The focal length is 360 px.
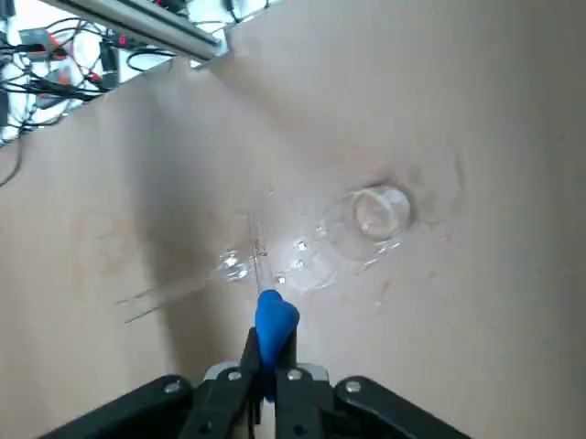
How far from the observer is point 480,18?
436mm

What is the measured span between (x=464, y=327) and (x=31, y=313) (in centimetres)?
109.7

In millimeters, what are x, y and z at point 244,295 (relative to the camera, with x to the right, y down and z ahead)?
(-93, 138, 654)

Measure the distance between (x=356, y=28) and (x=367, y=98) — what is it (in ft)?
0.325

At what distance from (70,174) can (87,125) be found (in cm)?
13.0

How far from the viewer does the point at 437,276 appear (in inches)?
19.76

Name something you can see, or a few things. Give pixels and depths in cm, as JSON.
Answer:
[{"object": "bulb", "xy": [273, 318], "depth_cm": 14.0}]

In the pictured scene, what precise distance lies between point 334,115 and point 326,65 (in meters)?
0.075

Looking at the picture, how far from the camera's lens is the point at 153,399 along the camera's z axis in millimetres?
96

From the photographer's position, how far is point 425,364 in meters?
0.527

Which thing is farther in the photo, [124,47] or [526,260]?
[124,47]

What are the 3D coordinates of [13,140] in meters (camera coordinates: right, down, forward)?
(-0.724, -0.208, 0.907)

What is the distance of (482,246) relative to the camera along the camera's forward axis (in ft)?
1.547

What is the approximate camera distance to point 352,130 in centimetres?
52.5

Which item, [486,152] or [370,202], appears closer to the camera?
[486,152]

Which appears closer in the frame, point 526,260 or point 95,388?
point 526,260

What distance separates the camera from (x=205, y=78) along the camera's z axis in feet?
2.052

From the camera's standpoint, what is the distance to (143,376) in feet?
2.662
